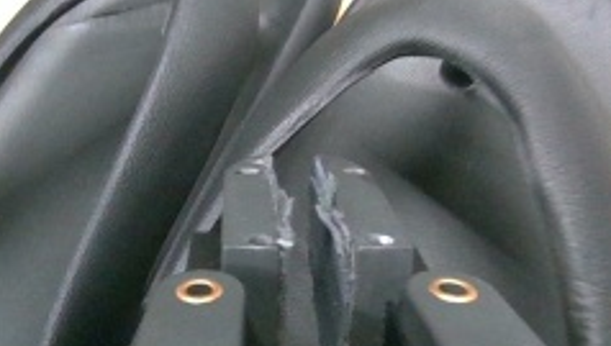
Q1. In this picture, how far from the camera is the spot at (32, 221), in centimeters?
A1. About 15.5 cm from the camera.

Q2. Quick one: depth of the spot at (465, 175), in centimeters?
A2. Roughly 15.1 cm from the viewpoint.

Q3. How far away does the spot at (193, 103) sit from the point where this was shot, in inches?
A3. Approximately 5.1 in.

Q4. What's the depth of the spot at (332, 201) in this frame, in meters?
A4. Looks like 0.091 m.

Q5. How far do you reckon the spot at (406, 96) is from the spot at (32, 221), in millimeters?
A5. My estimate is 117 mm.

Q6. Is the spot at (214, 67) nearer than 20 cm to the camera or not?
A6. yes

